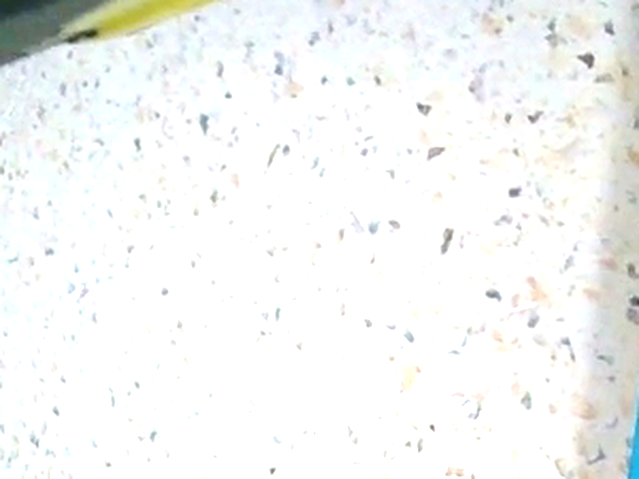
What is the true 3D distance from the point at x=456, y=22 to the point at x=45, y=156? 0.149 m
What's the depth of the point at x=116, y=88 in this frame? 0.217 m
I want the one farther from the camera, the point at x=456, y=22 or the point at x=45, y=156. the point at x=45, y=156
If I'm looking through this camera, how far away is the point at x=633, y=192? 0.109 m
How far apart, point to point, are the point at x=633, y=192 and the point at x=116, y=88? 0.143 m
